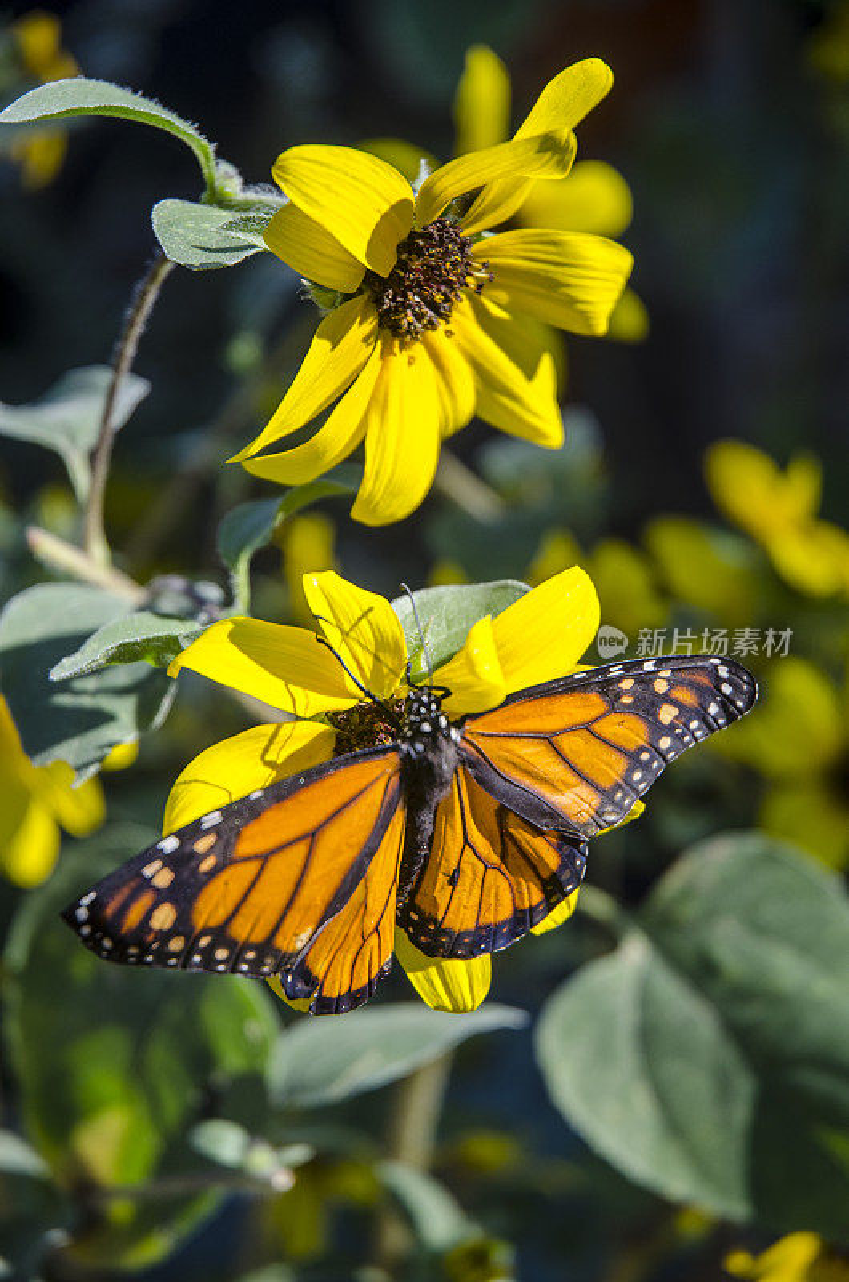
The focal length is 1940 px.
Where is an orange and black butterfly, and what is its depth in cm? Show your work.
Pixel: (410, 835)
Edge pixels: (103, 955), (752, 691)
Span in the image = √((752 - 103)² + (955 - 691)²) = 701 px
Actual span ≈ 9.0 cm
Distance = focal length · actual span / span in the image = 1940 · 9.0 / 701 = 24.9 cm
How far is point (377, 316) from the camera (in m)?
0.268
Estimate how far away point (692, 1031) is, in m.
0.340
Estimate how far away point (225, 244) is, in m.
0.237
